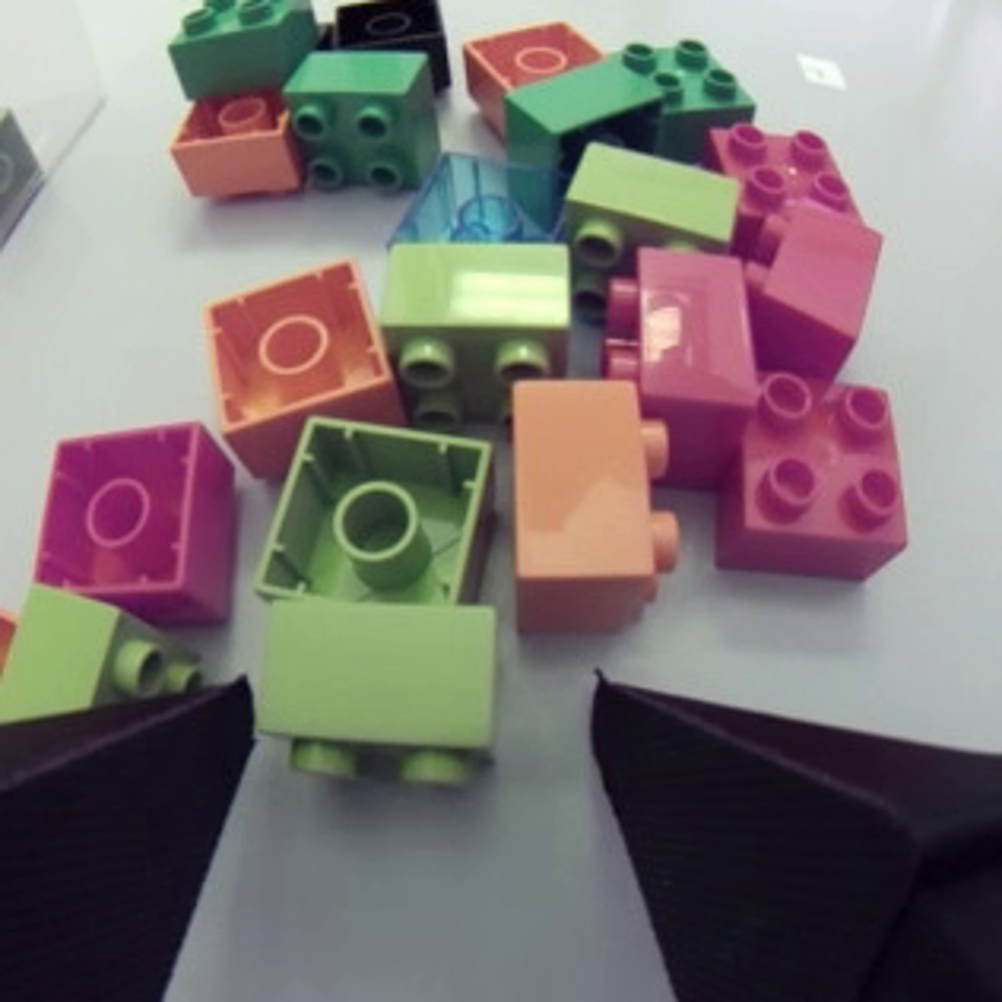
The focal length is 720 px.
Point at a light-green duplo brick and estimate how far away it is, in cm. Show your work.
Pixel: (382, 667)
Opposite edges: (258, 686), (492, 696)
Size in pixels = √((492 - 258)² + (696 - 686)²) = 234 px
Actual size ≈ 3.1 cm
Distance from the camera = focal length · actual size / size in pixels = 720 · 3.1 / 234 = 9.5 cm
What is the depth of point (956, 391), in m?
0.13
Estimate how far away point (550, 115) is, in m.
0.13
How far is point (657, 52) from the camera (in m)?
0.16
